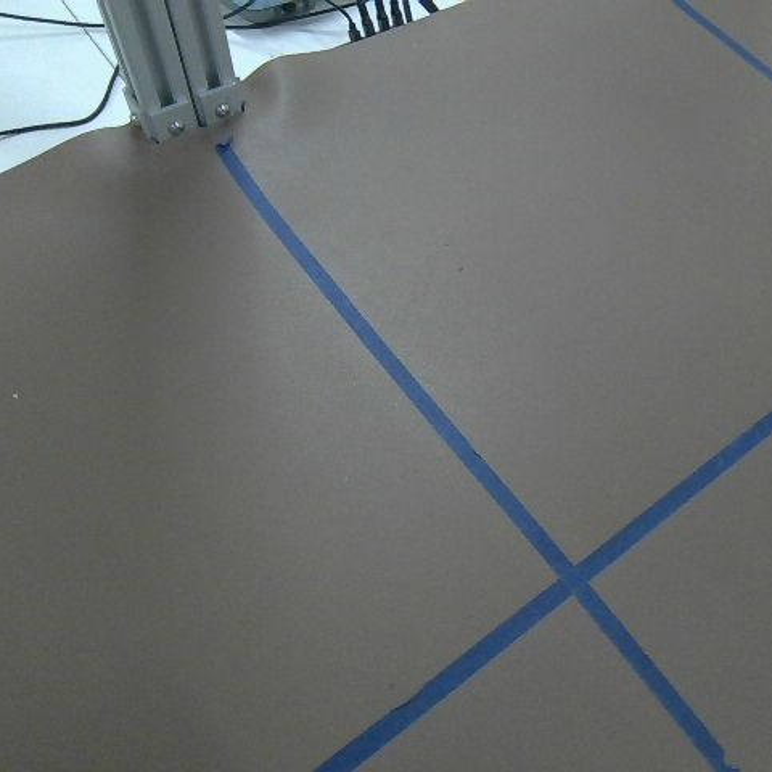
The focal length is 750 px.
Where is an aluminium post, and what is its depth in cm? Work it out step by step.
Position in the image: (174, 66)
Edges: (122, 72), (227, 45)
Apparent size = √((227 − 122)² + (72 − 45)²) = 108 px
Physical size ≈ 6.5 cm
Distance = focal length × physical size / apparent size = 750 × 6.5 / 108 = 45.1 cm
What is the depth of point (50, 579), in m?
0.341
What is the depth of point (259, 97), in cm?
51.0
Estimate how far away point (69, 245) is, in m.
0.434
